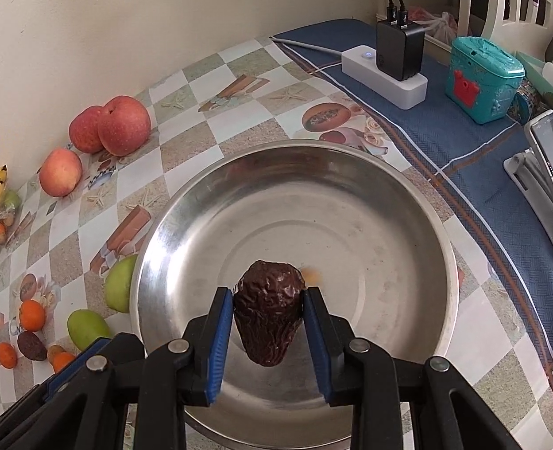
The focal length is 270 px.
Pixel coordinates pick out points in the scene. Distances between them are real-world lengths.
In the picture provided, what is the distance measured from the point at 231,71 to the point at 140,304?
1.119 ft

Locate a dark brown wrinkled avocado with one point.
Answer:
(268, 311)

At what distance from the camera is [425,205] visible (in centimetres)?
17.1

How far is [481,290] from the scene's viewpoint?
16.1cm

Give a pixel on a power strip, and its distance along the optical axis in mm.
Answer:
[384,76], 259 mm

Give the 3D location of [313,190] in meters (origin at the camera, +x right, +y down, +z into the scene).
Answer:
(0.031, -0.029, 0.227)

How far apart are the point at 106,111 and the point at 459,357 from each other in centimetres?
44.5

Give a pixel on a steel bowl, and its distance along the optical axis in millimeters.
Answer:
(421, 204), 173 millimeters

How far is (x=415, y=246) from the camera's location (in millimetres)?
179

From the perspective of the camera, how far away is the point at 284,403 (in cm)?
15.7

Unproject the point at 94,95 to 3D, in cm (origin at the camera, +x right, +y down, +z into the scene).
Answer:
(-31.5, -22.7, 35.7)

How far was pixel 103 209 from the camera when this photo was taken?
26.8 cm

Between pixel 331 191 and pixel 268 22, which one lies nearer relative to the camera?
pixel 331 191

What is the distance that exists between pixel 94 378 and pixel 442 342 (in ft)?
0.555

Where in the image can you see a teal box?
[483,80]

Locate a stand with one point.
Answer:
[536,200]

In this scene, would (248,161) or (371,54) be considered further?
(371,54)

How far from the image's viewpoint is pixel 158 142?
1.016 feet

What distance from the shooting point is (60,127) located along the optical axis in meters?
0.360

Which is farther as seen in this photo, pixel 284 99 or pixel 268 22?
pixel 268 22

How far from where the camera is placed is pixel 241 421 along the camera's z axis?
0.463 ft
